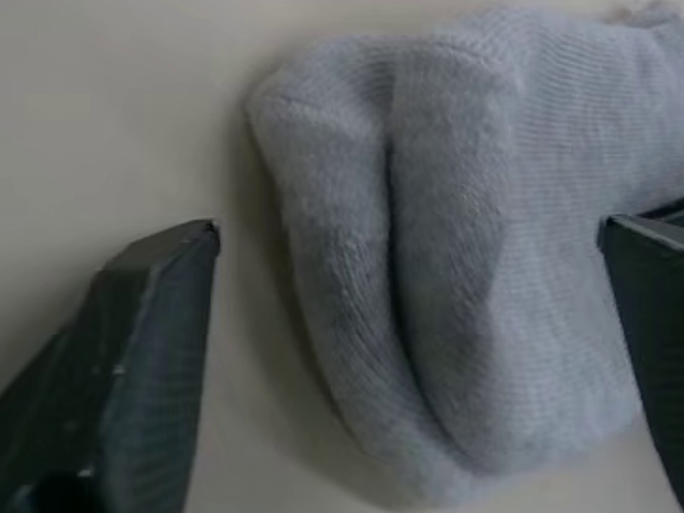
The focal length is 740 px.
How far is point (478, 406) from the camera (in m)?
0.101
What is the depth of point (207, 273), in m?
0.094
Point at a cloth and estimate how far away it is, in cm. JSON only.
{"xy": [450, 164], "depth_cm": 10.3}
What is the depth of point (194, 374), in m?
0.085
